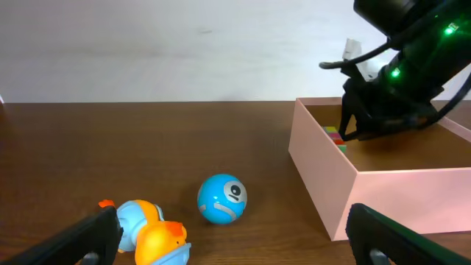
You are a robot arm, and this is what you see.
1. Tell me the width of the blue ball @ (223, 199) in the real world.
[a] 1.0 cm
[b] 3.1 cm
[c] 5.6 cm
[d] 1.8 cm
[c]
2. Pick the nearer of the blue ball @ (223, 199) and the orange-and-blue duck @ (151, 232).
[a] the orange-and-blue duck
[b] the blue ball
[a]
